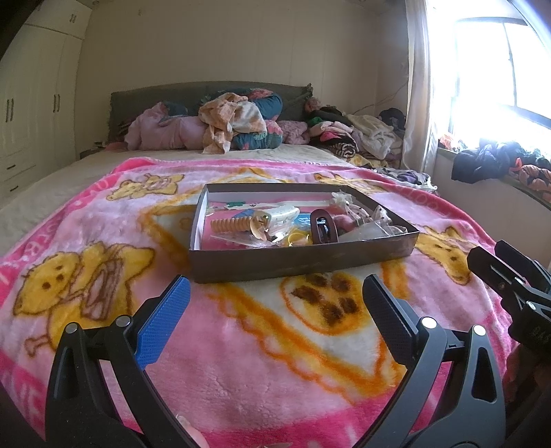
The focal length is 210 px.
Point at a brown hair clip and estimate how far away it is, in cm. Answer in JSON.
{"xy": [324, 227], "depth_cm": 27.9}
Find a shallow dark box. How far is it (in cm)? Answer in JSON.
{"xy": [293, 264], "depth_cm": 21.4}
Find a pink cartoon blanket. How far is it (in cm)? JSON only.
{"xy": [262, 362], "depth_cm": 13.1}
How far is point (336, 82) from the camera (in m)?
2.029
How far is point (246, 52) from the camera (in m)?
1.745
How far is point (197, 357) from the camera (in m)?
0.127
